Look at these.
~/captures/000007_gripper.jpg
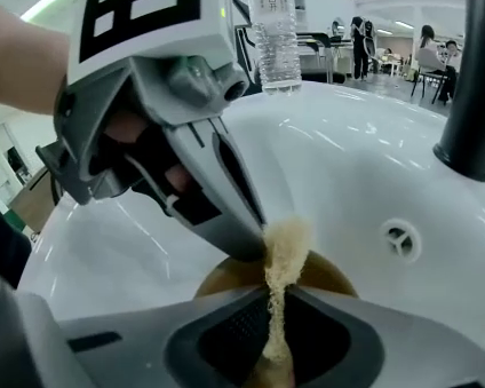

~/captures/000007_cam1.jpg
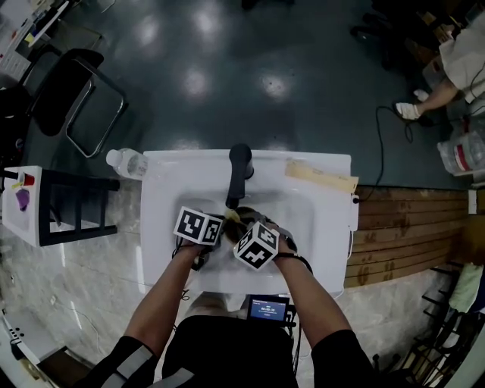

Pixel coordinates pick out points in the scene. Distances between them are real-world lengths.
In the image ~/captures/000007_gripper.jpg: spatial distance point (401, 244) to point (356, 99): 16.7cm
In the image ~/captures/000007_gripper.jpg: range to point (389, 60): 240.9cm
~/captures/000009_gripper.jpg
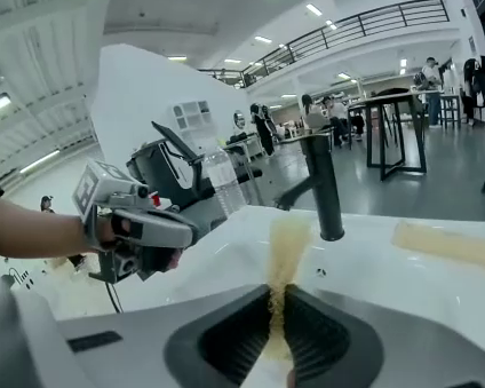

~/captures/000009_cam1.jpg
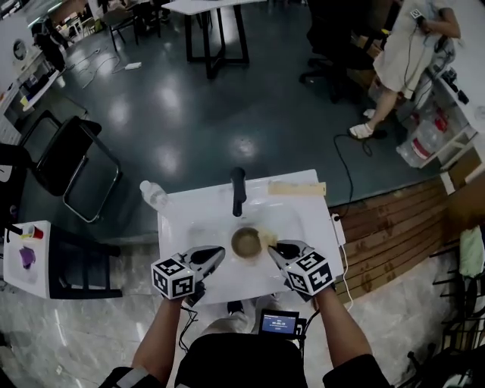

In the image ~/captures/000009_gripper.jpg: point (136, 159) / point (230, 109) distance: 323.8cm
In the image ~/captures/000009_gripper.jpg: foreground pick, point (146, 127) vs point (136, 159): Point (136, 159)
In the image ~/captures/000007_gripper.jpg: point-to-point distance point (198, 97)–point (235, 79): 3.6cm
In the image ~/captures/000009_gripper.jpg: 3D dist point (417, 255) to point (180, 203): 264.8cm
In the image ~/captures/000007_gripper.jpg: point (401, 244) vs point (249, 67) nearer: Point (401, 244)
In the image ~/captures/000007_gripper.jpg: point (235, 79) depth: 10.0cm
